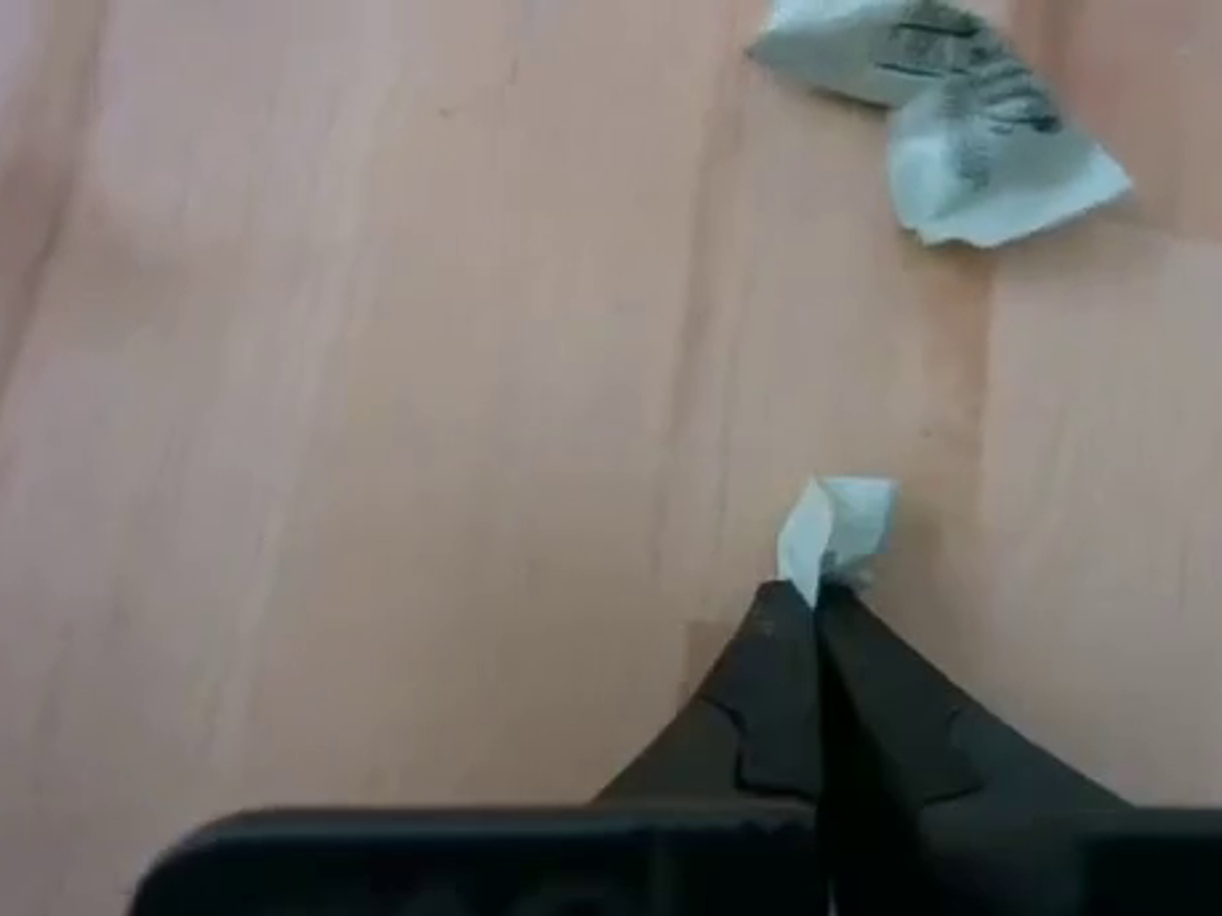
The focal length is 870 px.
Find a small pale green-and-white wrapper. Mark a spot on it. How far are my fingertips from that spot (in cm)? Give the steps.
Where the fingertips would meet: at (818, 636), depth ≈ 11.0 cm
Small pale green-and-white wrapper: at (837, 528), depth ≈ 9.8 cm
Ahead = object depth - fingertip depth = 9.8 - 11.0 = -1.2 cm
Right of the fingertips ≈ 0.1 cm
Down from the fingertips ≈ -1.4 cm
Distance = √(ahead² + right² + down²) = √((-1.2)² + 0.1² + (-1.4)²) = 1.8 cm
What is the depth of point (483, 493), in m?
0.099
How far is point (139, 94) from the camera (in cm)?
9.8
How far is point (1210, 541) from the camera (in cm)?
11.4
